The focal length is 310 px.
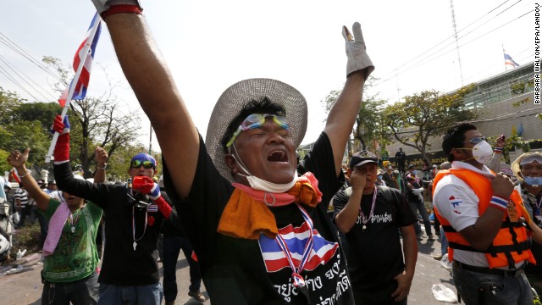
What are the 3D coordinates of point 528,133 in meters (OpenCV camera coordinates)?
(18.88, -1.40, 22.64)

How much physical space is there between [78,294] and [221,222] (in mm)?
2975

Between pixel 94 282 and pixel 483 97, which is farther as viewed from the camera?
pixel 483 97

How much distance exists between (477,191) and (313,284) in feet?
6.38

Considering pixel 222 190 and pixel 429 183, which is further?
pixel 429 183

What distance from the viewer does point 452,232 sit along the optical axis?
2.69m

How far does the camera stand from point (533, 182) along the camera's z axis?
12.0ft

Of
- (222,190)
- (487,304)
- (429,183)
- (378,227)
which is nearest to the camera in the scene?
(222,190)

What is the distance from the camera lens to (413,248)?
3033mm

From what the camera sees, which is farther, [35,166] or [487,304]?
[35,166]

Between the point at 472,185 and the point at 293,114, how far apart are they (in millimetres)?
1698

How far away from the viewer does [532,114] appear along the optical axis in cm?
2092

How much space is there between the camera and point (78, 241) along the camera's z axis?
3391 mm

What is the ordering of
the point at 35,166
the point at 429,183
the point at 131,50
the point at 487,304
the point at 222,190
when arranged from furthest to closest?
the point at 35,166, the point at 429,183, the point at 487,304, the point at 222,190, the point at 131,50

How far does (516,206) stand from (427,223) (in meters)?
6.10

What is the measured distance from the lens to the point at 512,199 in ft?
8.96

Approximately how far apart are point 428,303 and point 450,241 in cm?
230

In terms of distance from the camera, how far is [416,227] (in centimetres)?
749

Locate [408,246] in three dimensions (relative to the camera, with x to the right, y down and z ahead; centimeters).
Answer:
(136, 93, 304)

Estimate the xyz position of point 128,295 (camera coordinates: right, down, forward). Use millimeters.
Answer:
(-1396, 1396, 3016)

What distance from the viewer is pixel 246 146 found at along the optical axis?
1.60m

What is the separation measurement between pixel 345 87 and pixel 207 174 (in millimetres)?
1199

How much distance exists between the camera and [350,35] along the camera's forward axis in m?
2.17
